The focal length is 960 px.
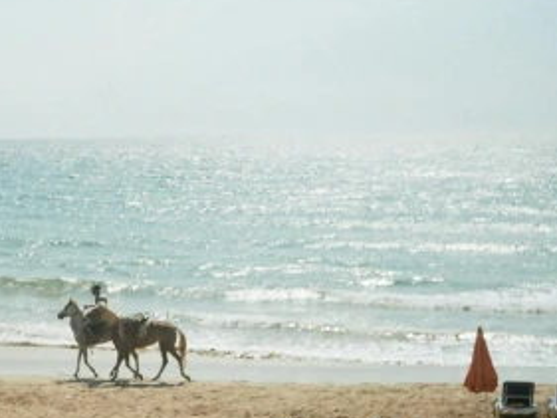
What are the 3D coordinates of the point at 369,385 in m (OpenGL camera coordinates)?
(1.67, -3.30, -18.03)

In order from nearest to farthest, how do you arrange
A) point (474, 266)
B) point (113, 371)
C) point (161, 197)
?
point (113, 371), point (474, 266), point (161, 197)

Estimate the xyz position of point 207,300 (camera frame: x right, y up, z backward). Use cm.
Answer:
(-231, -295, -3082)

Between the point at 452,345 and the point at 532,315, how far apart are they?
5.58m

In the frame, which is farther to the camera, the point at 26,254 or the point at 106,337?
the point at 26,254

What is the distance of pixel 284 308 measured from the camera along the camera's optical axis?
29.4m

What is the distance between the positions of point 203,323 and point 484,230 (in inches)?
1011

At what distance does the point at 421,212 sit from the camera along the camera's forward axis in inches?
2264

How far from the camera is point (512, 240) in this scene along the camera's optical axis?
45454 millimetres

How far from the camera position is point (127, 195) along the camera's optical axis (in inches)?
2774

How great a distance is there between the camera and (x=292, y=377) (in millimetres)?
19576

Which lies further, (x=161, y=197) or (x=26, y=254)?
(x=161, y=197)

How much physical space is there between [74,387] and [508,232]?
34495mm

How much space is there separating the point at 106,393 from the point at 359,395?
175 inches

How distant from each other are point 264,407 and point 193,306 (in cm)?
1423

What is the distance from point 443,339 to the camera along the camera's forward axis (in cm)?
2455

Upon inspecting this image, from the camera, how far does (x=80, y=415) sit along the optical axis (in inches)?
580

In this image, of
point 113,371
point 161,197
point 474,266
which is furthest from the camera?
point 161,197

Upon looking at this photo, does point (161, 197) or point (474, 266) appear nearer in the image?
point (474, 266)

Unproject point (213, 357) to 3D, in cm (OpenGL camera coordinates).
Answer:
(-149, -341, -2181)

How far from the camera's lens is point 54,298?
29.5 meters

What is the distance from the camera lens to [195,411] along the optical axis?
605 inches

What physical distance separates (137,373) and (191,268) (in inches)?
743
